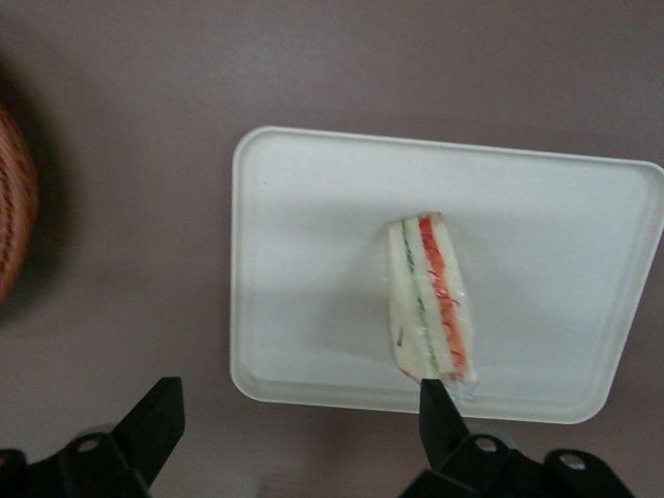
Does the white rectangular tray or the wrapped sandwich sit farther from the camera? The white rectangular tray.
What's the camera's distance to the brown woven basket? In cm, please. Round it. About 30 cm.
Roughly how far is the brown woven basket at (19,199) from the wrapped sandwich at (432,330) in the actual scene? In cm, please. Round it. About 33 cm.
